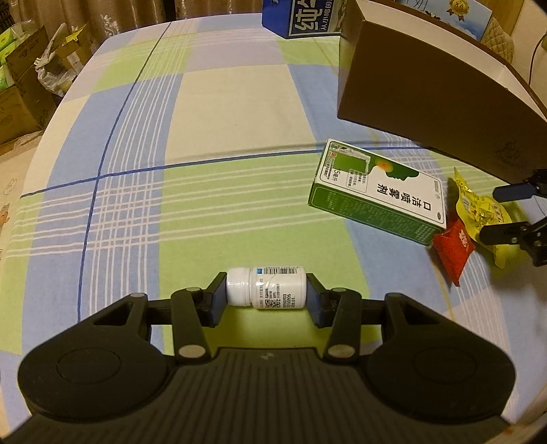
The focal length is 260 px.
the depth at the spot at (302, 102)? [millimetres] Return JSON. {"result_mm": 271}
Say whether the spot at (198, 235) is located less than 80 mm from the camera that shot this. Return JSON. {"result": false}
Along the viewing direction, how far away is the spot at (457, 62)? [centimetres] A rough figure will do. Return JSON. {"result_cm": 15}
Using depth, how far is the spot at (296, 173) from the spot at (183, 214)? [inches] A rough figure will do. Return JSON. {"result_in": 4}
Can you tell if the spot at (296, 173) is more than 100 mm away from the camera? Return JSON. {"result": true}
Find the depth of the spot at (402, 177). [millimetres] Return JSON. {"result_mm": 189}
